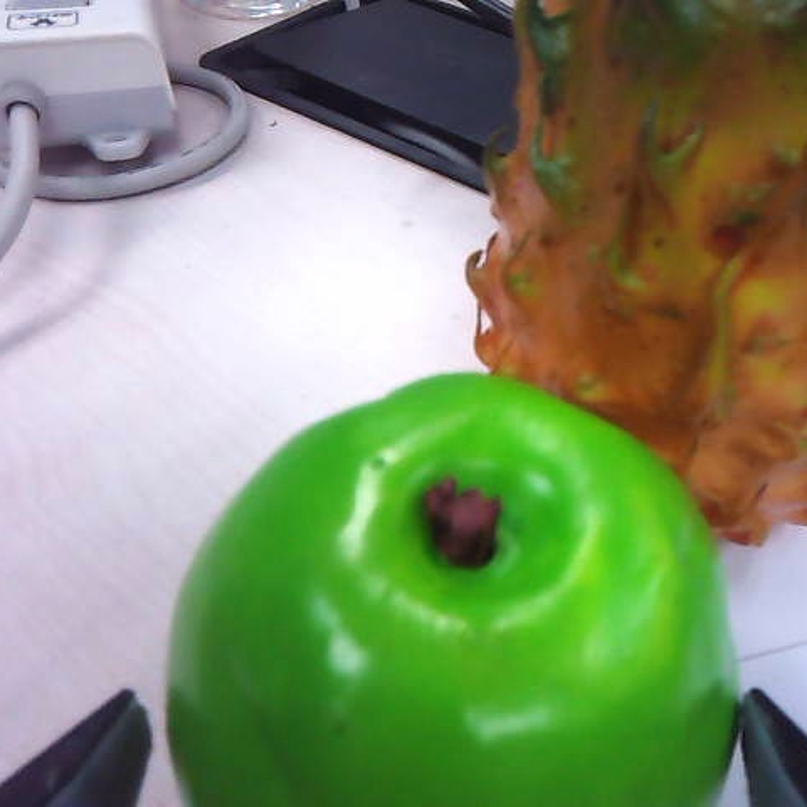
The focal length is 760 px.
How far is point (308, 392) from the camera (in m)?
0.189
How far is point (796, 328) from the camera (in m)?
0.105
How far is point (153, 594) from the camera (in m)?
0.151
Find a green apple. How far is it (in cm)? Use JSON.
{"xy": [454, 639], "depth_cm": 7.6}
